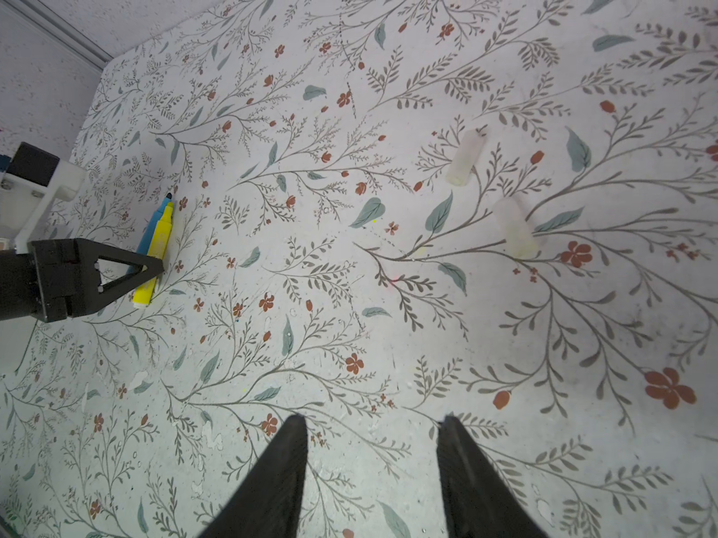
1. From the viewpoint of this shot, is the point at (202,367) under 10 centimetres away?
No
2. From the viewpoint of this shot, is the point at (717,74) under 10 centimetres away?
No
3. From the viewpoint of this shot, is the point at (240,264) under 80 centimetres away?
Yes
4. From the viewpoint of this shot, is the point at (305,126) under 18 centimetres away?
No
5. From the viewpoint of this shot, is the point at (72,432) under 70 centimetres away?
Yes
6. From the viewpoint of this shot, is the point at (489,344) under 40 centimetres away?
Yes
